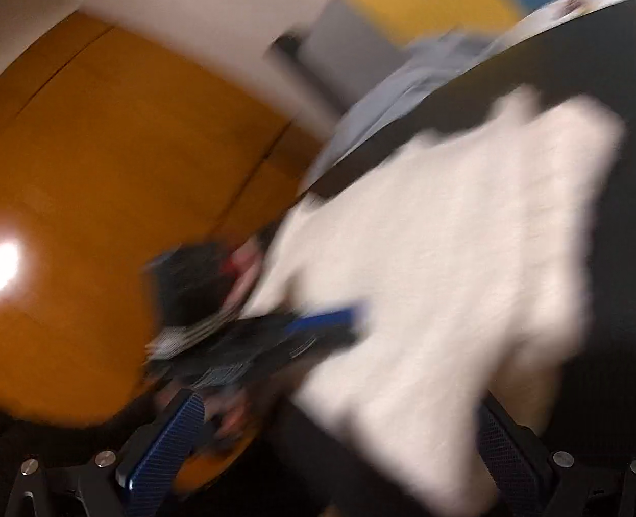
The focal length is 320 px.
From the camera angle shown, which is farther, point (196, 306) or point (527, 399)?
point (196, 306)

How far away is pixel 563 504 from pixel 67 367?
1448 mm

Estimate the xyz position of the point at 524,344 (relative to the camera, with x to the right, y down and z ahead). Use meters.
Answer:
(0.098, 0.038, 0.122)

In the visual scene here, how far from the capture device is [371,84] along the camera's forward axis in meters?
1.04

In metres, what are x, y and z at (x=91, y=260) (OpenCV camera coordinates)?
(-0.933, -0.025, 1.051)

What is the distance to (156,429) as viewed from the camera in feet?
0.25

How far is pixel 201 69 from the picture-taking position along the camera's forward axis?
137.7 centimetres

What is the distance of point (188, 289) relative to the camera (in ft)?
0.74

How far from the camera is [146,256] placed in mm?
1162

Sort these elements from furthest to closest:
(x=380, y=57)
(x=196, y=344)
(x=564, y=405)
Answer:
(x=380, y=57) → (x=196, y=344) → (x=564, y=405)

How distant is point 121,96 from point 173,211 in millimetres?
701

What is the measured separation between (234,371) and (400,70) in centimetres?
87.7

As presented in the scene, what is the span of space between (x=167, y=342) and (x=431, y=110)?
1.338 feet

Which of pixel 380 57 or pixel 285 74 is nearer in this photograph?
pixel 380 57

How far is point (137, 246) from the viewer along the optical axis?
1150mm

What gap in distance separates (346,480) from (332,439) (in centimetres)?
3.8

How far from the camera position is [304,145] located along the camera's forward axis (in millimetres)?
1579

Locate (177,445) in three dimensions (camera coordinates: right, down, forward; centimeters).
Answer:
(-4.7, 5.9, 8.1)

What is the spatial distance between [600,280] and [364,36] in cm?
110.2

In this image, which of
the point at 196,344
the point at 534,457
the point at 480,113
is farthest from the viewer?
the point at 480,113

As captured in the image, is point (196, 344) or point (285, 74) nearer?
point (196, 344)

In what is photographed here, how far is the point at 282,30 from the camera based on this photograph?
3.891 ft

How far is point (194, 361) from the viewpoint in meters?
0.17
